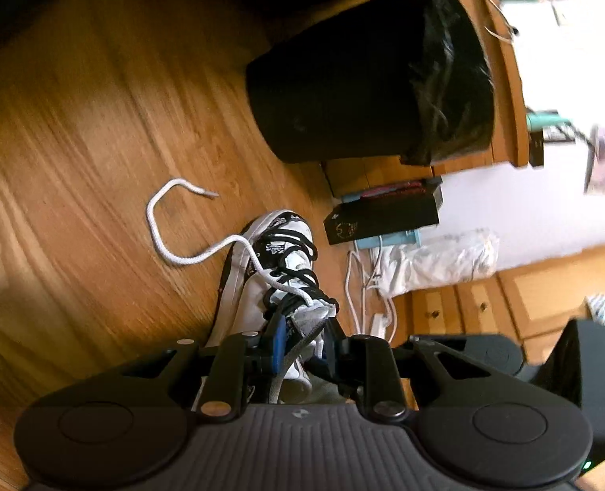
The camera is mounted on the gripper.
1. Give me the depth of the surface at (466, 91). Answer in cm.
~25.1 centimeters
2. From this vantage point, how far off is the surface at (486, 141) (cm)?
~30.2 centimeters
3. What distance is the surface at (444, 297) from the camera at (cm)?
~112.3 centimeters
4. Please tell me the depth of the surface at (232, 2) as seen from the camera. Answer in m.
~0.349 meters
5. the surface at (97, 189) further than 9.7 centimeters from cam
yes
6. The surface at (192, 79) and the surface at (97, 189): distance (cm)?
~16.9 centimeters
